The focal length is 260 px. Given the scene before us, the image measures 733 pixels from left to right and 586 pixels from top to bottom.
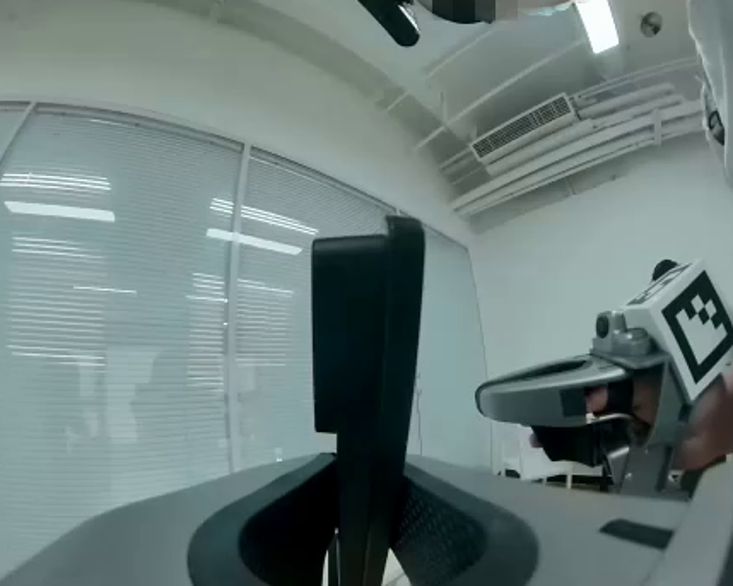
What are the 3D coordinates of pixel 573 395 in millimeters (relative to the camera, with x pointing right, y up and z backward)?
(127, -58, -127)

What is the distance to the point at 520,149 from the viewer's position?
1829 mm

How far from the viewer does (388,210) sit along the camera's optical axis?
1770 millimetres

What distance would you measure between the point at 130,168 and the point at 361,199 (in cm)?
124.3

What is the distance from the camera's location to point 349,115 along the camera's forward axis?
179.7 cm

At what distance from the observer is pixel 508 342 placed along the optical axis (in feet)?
6.788

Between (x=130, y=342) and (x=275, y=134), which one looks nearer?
(x=130, y=342)

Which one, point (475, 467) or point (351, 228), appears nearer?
point (351, 228)

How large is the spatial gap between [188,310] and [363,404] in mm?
999

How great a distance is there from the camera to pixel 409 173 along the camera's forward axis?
6.821ft

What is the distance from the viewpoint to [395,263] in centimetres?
7.4

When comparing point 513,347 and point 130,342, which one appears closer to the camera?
point 130,342

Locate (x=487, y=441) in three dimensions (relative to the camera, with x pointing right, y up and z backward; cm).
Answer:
(105.8, -123.0, -187.1)

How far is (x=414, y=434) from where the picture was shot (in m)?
1.350

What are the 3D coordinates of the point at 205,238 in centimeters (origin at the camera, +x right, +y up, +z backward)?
(-64.3, 23.9, -93.8)

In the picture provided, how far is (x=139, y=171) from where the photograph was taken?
0.801 metres

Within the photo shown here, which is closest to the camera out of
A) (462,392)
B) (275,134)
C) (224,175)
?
(224,175)

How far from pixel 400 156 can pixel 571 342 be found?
2.041 meters

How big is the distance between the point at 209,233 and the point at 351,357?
1118 millimetres

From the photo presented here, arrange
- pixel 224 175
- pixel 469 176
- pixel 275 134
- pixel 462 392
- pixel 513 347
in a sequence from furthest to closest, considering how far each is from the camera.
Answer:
1. pixel 469 176
2. pixel 513 347
3. pixel 462 392
4. pixel 275 134
5. pixel 224 175

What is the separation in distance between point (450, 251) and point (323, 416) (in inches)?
88.85

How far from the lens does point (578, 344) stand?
1.722 meters

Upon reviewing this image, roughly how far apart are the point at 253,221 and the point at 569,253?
237.1 centimetres
